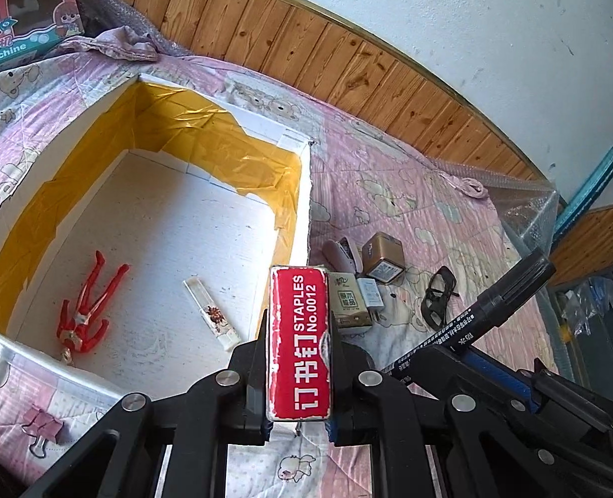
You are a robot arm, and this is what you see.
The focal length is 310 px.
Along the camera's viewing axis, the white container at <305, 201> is 0.272 m out.
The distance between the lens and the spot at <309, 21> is 0.552 m.
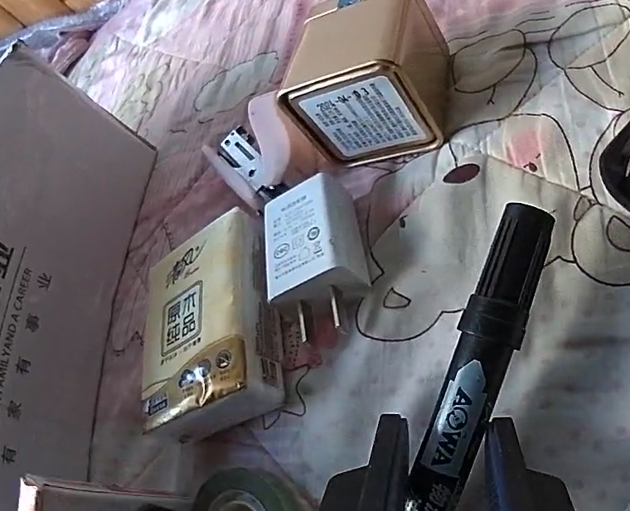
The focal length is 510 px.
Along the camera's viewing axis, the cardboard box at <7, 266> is 0.216 m out.
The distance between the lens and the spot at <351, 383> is 0.156 m.
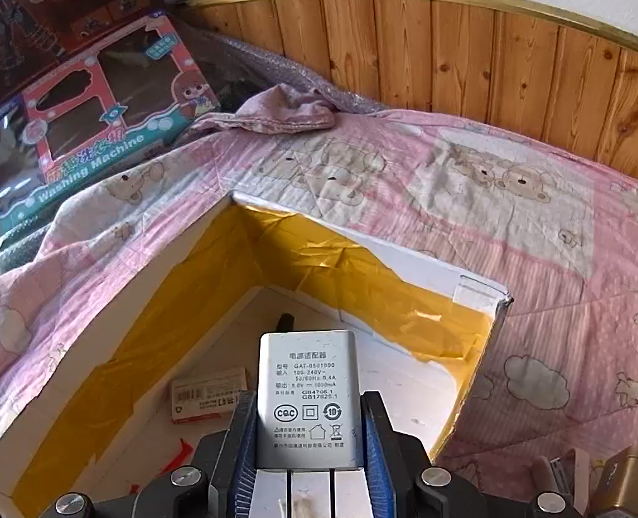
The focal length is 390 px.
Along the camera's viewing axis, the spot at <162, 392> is 0.309 m out.
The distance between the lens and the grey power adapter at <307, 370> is 0.110 m.
